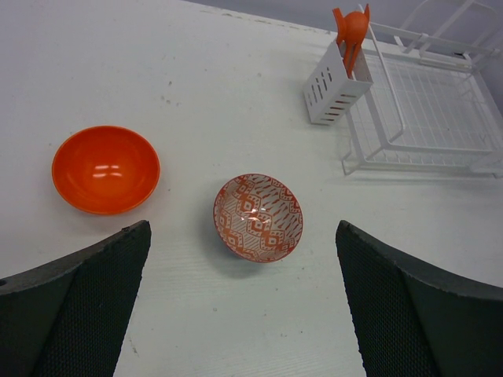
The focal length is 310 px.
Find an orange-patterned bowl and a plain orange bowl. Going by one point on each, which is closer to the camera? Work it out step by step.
Orange-patterned bowl: pixel (257, 214), depth ≈ 43.1 cm
Plain orange bowl: pixel (105, 166), depth ≈ 37.2 cm
Comparison: 37.2 < 43.1
Closer: plain orange bowl
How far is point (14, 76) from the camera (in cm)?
40.9
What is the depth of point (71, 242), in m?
0.352
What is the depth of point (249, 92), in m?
0.530
